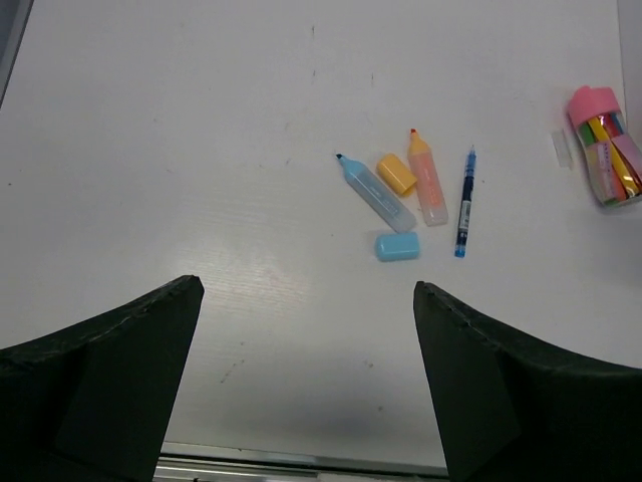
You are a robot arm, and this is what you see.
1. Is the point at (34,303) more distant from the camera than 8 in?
yes
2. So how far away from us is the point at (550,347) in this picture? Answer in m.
0.084 m
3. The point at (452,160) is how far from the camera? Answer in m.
0.414 m
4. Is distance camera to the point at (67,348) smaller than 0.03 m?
no
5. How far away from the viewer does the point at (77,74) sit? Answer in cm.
40.1 cm
